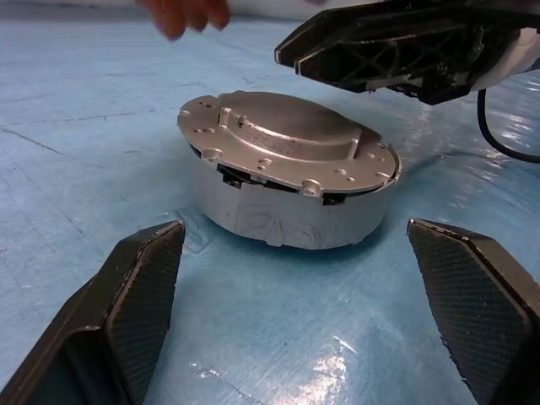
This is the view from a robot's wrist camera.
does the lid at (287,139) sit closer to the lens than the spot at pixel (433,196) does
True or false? True
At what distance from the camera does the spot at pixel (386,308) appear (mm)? 116
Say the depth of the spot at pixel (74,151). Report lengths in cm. 17.1
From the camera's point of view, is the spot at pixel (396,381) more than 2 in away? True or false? True
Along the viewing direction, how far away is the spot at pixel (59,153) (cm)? 16.8
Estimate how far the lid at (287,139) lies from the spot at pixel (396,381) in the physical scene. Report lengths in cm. 8.5
